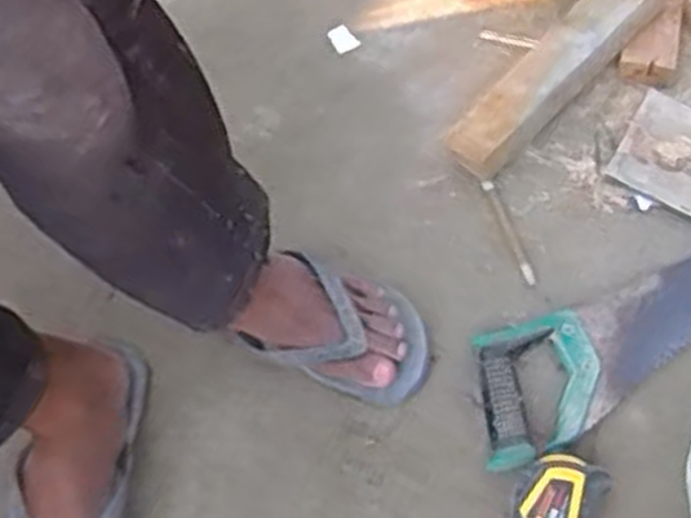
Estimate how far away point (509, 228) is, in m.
0.95
